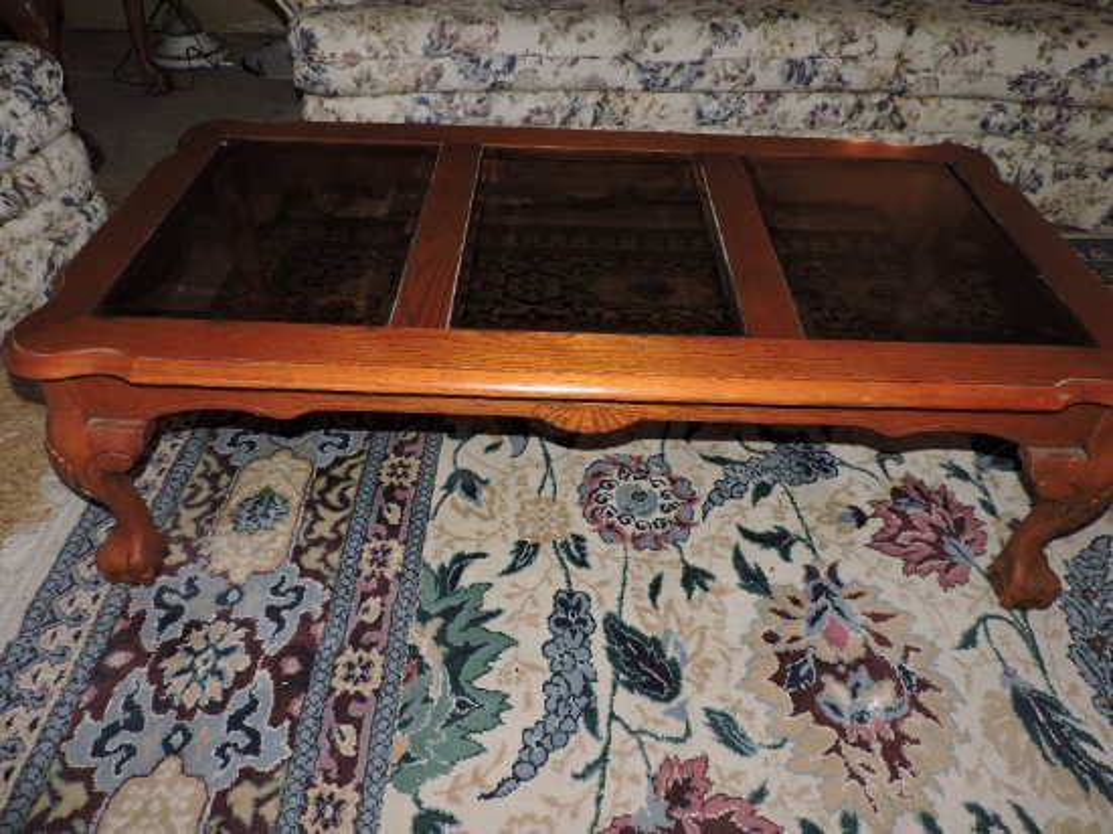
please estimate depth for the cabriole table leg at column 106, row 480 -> Around 4.2 ft.
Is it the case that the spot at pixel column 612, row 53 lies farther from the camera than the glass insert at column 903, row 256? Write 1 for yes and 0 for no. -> 1
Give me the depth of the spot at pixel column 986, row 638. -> Around 4.6 ft.
